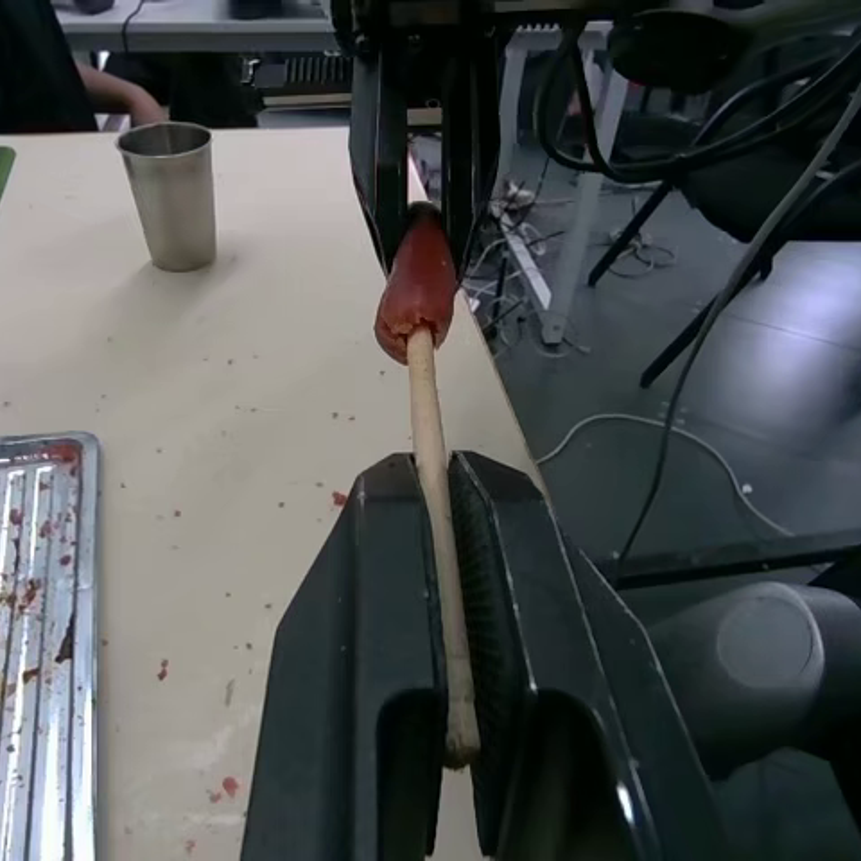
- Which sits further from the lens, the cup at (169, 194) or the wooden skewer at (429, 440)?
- the cup
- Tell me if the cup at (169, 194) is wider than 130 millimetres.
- no
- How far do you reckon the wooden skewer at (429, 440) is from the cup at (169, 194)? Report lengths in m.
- 0.422 metres
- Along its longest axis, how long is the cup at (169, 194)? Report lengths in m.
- 0.099 metres
